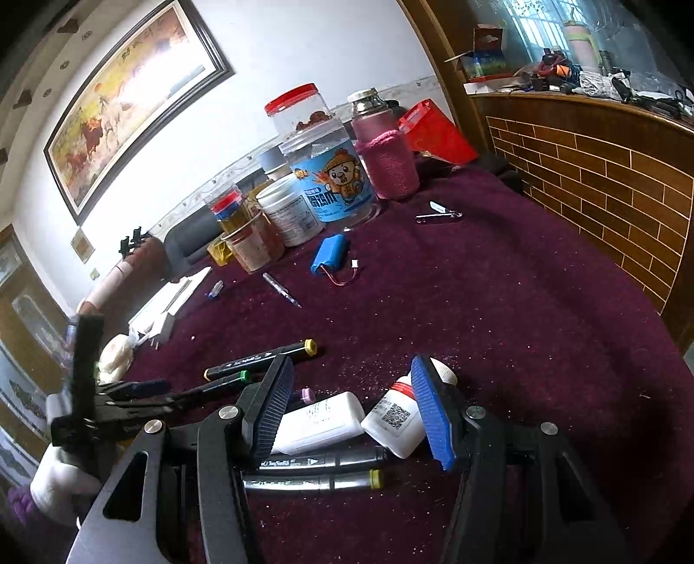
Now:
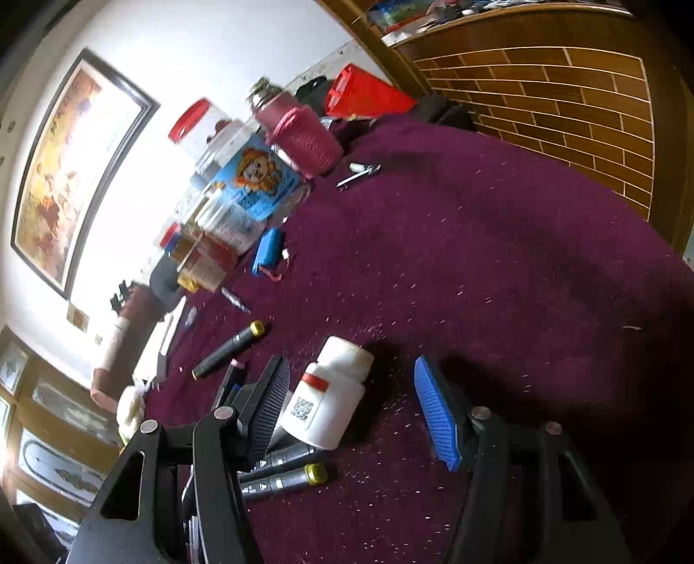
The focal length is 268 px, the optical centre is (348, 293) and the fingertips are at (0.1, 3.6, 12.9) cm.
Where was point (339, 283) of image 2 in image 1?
[414, 307]
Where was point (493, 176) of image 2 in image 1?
[566, 260]
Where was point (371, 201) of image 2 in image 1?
[452, 244]
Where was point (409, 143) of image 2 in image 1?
[496, 205]
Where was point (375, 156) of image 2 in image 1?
[458, 203]
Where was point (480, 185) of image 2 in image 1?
[553, 263]
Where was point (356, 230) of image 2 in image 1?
[435, 265]
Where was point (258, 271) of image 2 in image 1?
[318, 270]
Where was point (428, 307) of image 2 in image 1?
[501, 352]
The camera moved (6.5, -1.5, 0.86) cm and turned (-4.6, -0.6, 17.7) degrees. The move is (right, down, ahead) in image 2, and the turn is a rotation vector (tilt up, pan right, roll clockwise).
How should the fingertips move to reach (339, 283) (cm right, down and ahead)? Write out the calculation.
Match in image 1: (414, 307)
Lens distortion: small
Corrected for the turn = (414, 307) rotated by (4.6, 0.6, -17.7) degrees = (415, 265)
Shift in x = 415 - 339 = 76 px
Pixels from centre = 415 - 348 = 67 px
Depth = (focal length * move right - pixels from centre * move ahead) / shift = (268 * 6.5 - 67 * 0.86) / 76 = (1742 - 57.62) / 76 = 1684.38 / 76 = 22.2 cm
Right of the camera = (x - centre x) * depth / focal length = (339 - 348) * 22.2 / 268 = -0.7 cm
Down from the camera = (y - centre y) * depth / focal length = (283 - 293) * 22.2 / 268 = -0.8 cm
Offset = (right, down, depth) - fingertips = (-0.7, -0.8, 22.2) - (0.1, 3.6, 12.9) = (-0.8, -4.4, 9.3) cm
Between the fingers? no
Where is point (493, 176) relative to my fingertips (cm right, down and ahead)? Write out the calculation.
Match in image 1: (566, 260)
Lens distortion: too large to triangulate
Estimated depth ~ 15.3 cm
Right of the camera ~ 10.0 cm
Down from the camera ~ -8.1 cm
Offset = (right, down, depth) - fingertips = (10.0, -8.1, 15.3) - (0.1, 3.6, 12.9) = (9.9, -11.7, 2.4) cm
Between the fingers? no
